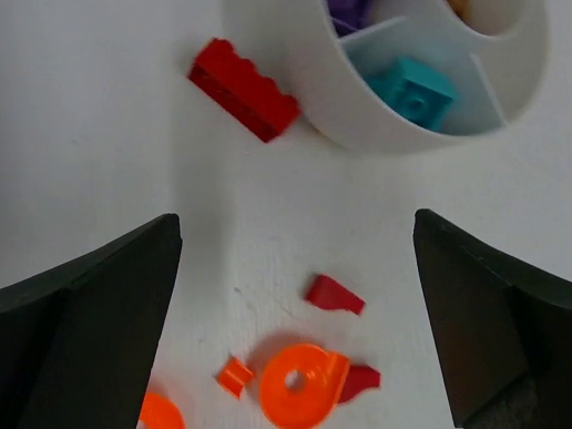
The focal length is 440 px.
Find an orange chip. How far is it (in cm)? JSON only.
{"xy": [233, 375], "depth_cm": 24.7}
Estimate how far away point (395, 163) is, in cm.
31.4
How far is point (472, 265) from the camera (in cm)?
9.6
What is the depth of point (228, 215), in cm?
26.2
